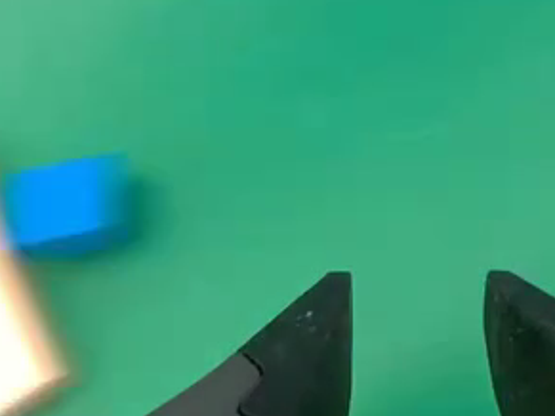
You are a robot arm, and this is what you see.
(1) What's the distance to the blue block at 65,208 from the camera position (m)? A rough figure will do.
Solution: 0.22 m
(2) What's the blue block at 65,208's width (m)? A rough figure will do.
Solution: 0.04 m
